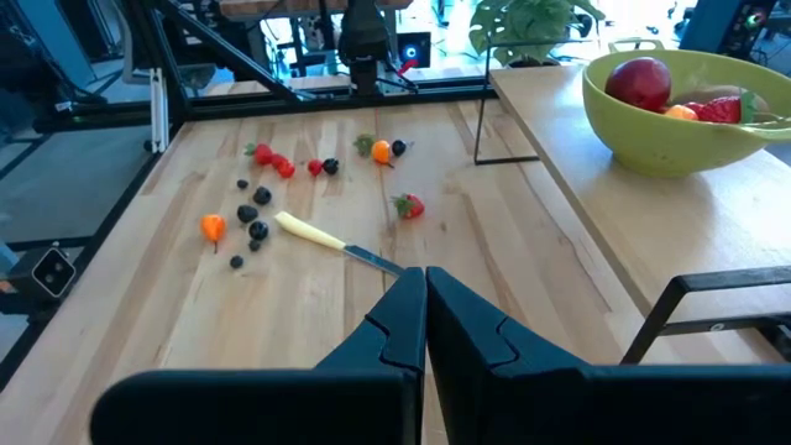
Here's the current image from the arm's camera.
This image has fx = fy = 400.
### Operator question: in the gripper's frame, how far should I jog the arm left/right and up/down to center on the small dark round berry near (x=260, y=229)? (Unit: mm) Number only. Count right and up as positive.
[-175, -131]

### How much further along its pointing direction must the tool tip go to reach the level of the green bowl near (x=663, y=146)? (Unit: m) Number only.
0.187

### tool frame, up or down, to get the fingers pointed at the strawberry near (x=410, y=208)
down

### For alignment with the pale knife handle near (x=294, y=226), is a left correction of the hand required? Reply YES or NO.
YES

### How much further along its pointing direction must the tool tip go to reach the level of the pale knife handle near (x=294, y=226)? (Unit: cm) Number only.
38.1

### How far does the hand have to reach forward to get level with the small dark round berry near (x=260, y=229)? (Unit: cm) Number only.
36.8

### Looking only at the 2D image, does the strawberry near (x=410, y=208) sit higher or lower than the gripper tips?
higher

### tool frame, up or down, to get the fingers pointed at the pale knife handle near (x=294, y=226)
down

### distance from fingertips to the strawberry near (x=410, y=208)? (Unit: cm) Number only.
40.9

